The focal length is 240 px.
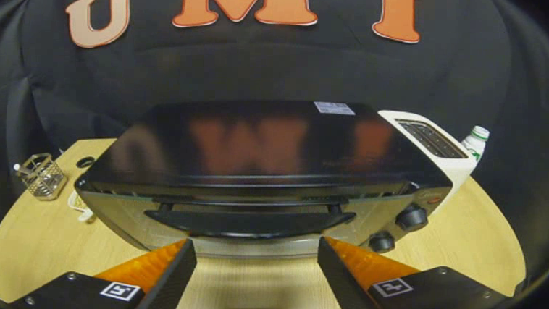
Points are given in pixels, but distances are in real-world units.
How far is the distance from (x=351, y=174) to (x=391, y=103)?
0.545 m

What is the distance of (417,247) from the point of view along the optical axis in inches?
12.24

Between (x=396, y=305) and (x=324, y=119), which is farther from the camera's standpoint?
(x=324, y=119)

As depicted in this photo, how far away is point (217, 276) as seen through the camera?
27.3 centimetres

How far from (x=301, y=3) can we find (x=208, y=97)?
37.2 cm

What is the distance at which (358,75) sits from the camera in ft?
1.864

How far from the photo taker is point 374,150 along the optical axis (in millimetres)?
231

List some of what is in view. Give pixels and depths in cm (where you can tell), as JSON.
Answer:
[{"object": "small wire basket", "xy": [41, 175]}, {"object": "white pop-up toaster", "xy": [432, 142], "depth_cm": 35.2}, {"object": "wooden table", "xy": [33, 255]}, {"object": "white bottle", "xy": [476, 141]}, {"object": "dark handle bar", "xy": [250, 222]}, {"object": "black toaster oven", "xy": [256, 153], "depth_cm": 21.8}]

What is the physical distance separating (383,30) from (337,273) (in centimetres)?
62.3

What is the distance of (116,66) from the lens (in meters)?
0.517

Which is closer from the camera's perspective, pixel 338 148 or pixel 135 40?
pixel 338 148

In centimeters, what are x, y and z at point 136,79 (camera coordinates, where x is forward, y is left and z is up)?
(55.2, 38.0, 24.8)

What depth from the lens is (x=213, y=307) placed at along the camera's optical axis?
0.752ft

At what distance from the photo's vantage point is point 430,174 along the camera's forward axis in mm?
195

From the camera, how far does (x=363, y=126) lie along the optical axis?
284mm

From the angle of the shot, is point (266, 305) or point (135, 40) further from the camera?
point (135, 40)

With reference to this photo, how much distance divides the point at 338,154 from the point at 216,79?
1.519 feet

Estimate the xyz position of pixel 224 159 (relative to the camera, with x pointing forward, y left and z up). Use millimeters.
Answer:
(207, 44, -5)
